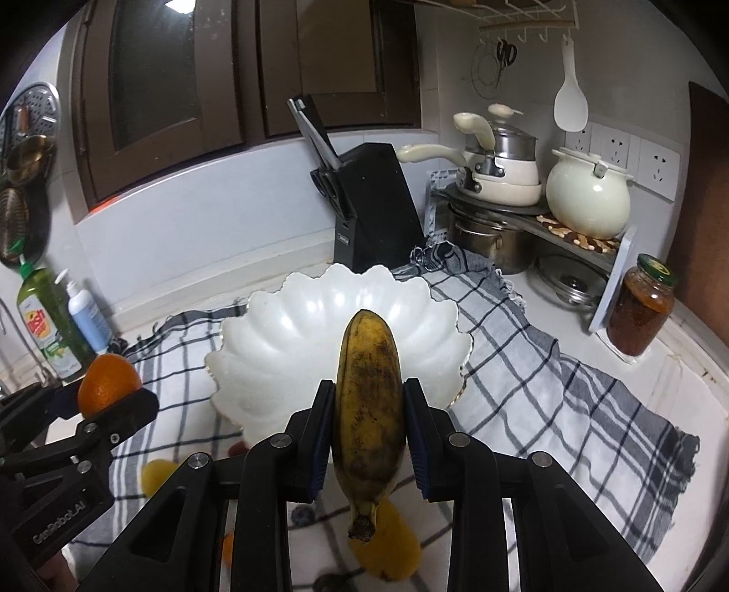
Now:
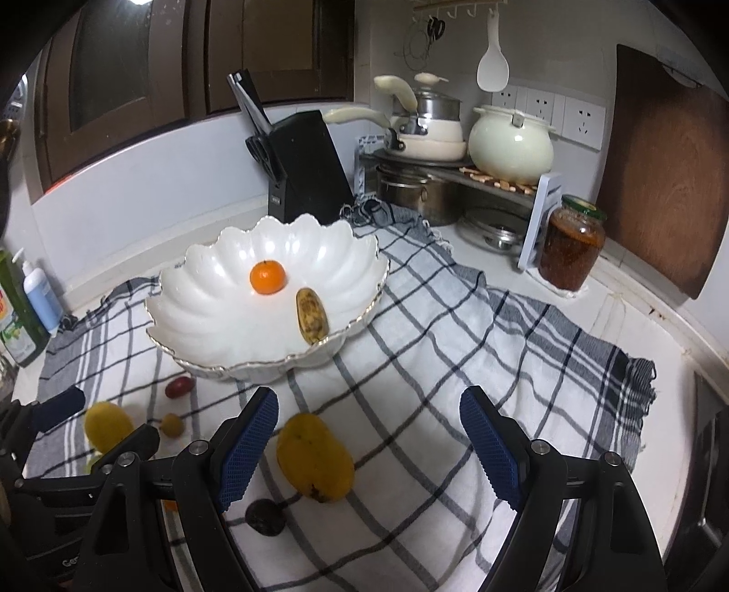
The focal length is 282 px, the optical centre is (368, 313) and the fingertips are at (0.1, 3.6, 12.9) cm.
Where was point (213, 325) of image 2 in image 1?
[278, 383]
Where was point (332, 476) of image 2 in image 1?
[399, 558]
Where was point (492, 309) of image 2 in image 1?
[563, 383]
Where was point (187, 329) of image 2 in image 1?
[251, 387]
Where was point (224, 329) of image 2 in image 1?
[292, 389]
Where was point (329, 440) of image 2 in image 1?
[398, 522]
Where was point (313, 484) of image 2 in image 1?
[383, 570]
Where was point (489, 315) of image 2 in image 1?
[559, 392]
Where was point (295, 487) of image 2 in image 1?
[360, 563]
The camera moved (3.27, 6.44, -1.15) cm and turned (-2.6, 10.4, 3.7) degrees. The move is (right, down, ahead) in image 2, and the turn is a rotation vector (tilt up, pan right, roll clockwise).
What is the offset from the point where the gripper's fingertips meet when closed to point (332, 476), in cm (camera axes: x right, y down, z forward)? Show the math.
Same point in image 1: (399, 558)
Lens distortion: too large to triangulate
Estimated depth ≈ 16.2 cm
Right of the camera ≈ -2.4 cm
Down from the camera ≈ 10.8 cm
Offset = (right, down, depth) - fingertips = (-2.4, 10.8, 16.2) - (0.1, 3.6, 12.9) = (-2.5, 7.2, 3.3) cm
Between the fingers? no
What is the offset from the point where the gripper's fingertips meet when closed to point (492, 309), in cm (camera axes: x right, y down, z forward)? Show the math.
Same point in image 1: (563, 383)
Lens distortion: too large to triangulate
Estimated depth ≈ 33.7 cm
Right of the camera ≈ 16.0 cm
Down from the camera ≈ -0.5 cm
Offset = (right, down, depth) - fingertips = (16.0, -0.5, 33.7) - (0.1, 3.6, 12.9) = (15.9, -4.1, 20.8) cm
Between the fingers? no
